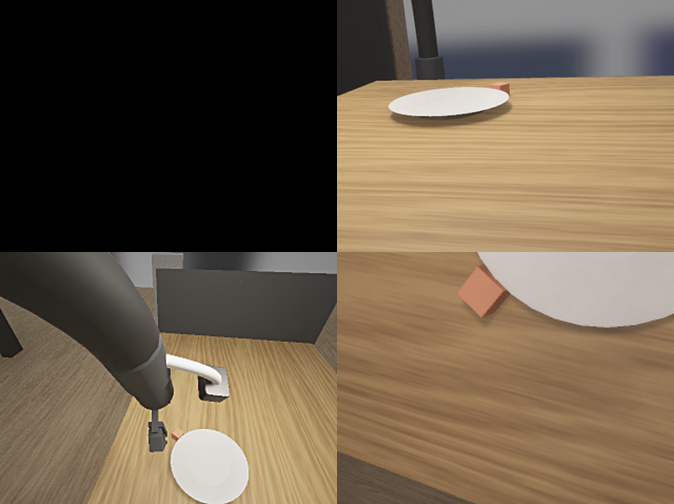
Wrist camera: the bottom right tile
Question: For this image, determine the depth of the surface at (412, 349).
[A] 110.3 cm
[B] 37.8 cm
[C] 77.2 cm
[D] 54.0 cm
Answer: B

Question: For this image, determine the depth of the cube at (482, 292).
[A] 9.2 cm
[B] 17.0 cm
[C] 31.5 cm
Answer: C

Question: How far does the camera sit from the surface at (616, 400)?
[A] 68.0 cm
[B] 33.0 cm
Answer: B

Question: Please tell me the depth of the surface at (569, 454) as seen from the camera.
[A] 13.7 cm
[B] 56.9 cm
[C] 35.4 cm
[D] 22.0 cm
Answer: C

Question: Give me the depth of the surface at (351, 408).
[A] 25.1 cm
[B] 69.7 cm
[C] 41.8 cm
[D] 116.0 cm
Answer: C

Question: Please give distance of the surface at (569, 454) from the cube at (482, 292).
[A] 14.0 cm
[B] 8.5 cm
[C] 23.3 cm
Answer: A

